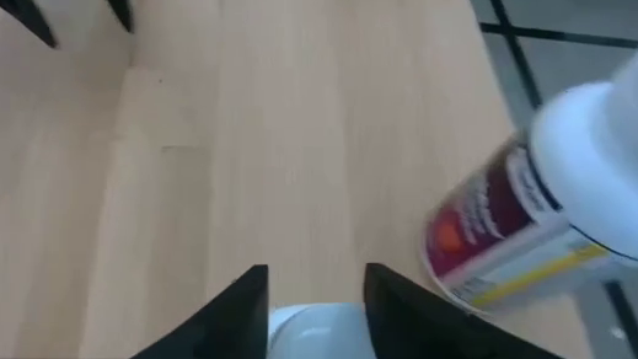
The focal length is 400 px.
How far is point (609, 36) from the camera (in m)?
2.043
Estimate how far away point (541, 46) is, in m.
1.929
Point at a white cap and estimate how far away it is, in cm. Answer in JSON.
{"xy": [637, 102], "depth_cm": 10.8}
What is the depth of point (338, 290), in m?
0.196
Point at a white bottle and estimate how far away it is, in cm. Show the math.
Pixel: (555, 216)
Opposite edges: (532, 125), (620, 267)
Span in the image = √((620 - 532)² + (267 - 125)²) = 167 px
Physical span ≈ 5.4 cm
Depth = focal length × physical span / span in the image = 400 × 5.4 / 167 = 12.9 cm
